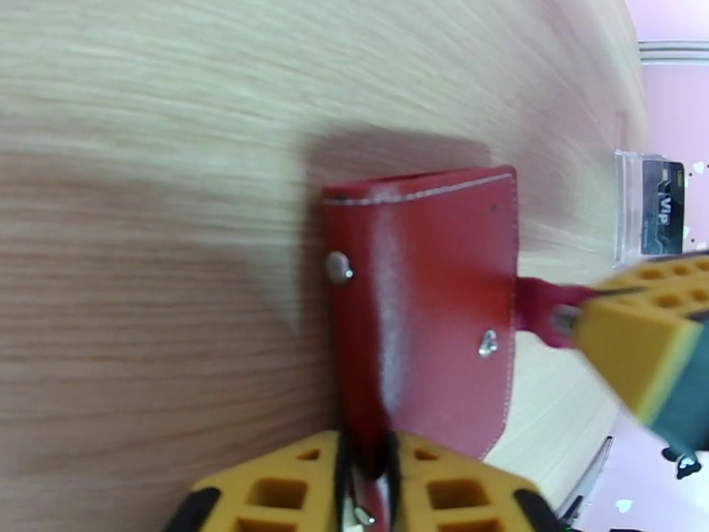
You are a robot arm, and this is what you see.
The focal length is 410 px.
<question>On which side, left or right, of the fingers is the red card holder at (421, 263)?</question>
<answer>right</answer>
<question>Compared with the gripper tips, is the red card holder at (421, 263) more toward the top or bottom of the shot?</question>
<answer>top</answer>
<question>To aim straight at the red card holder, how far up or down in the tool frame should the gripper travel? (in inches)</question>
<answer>1.6 up</answer>
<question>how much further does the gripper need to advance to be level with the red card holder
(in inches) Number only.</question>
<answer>0.8</answer>
